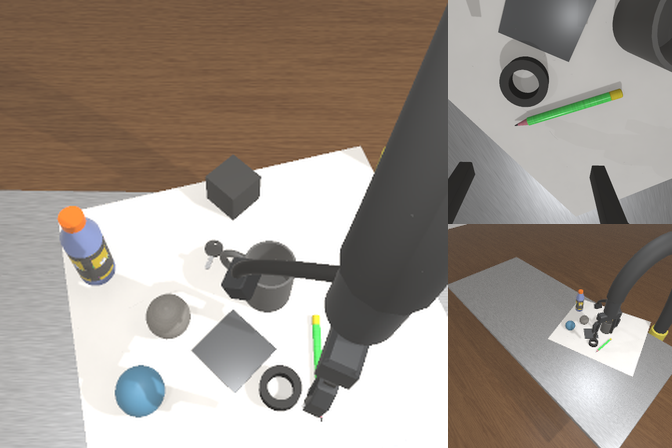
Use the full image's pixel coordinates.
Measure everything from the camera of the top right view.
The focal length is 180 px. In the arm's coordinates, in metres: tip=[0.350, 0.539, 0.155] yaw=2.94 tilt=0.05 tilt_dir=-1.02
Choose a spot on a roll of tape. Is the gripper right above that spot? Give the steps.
Roll of tape: at (517, 94)
Spot straight below the gripper: (542, 107)
Offset right in the image ≈ -0.028 m
Offset up in the image ≈ 0.022 m
Image right, in the arm's axes = (cos(yaw), sin(yaw)) = (cos(2.94), sin(2.94)) = (-0.980, 0.200)
Image up, in the arm's axes = (-sin(yaw), cos(yaw)) = (-0.200, -0.980)
Move = offset right · image right + offset up · image up = -0.028 · (-0.980, 0.200) + 0.022 · (-0.200, -0.980) = (0.023, -0.027) m
Target = tip + move = (0.350, 0.539) + (0.023, -0.027) = (0.373, 0.512) m
Length of the move = √(0.023² + (-0.027)²) = 0.035 m
Lined up (within 0.02 m)? 0.035 ≥ 0.02, so no
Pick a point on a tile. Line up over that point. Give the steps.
Tile: at (546, 24)
Spot straight below the gripper: (542, 107)
Offset right in the image ≈ 0.003 m
Offset up in the image ≈ 0.092 m
Image right, in the arm's axes = (cos(yaw), sin(yaw)) = (cos(2.94), sin(2.94)) = (-0.980, 0.200)
Image up, in the arm's axes = (-sin(yaw), cos(yaw)) = (-0.200, -0.980)
Move = offset right · image right + offset up · image up = 0.003 · (-0.980, 0.200) + 0.092 · (-0.200, -0.980) = (-0.021, -0.090) m
Target = tip + move = (0.350, 0.539) + (-0.021, -0.090) = (0.329, 0.449) m
Length of the move = √((-0.021)² + (-0.090)²) = 0.092 m
Lined up before the move (within 0.02 m)? 0.092 ≥ 0.02, so no
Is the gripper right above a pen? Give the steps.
Pen: at (572, 108)
Spot straight below the gripper: (542, 107)
Offset right in the image ≈ 0.035 m
Offset up in the image ≈ 0.007 m
Image right, in the arm's axes = (cos(yaw), sin(yaw)) = (cos(2.94), sin(2.94)) = (-0.980, 0.200)
Image up, in the arm's axes = (-sin(yaw), cos(yaw)) = (-0.200, -0.980)
Move = offset right · image right + offset up · image up = 0.035 · (-0.980, 0.200) + 0.007 · (-0.200, -0.980) = (-0.036, 0.000) m
Target = tip + move = (0.350, 0.539) + (-0.036, 0.000) = (0.314, 0.539) m
Length of the move = √((-0.036)² + 0.000²) = 0.036 m
Lined up (within 0.02 m)? 0.036 ≥ 0.02, so no
